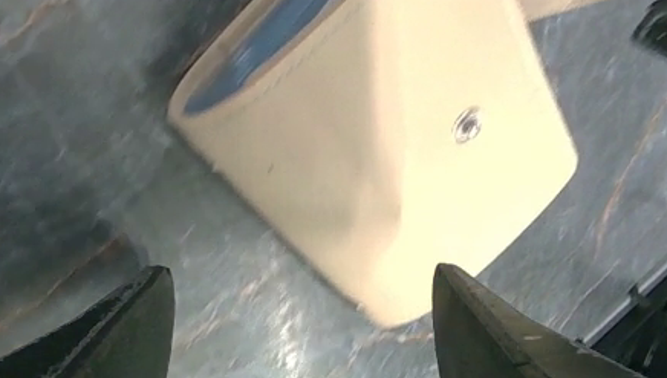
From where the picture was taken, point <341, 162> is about 148mm away.
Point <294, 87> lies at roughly 132mm from the camera.
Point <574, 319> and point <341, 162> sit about 240mm from each other.
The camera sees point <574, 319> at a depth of 343mm.
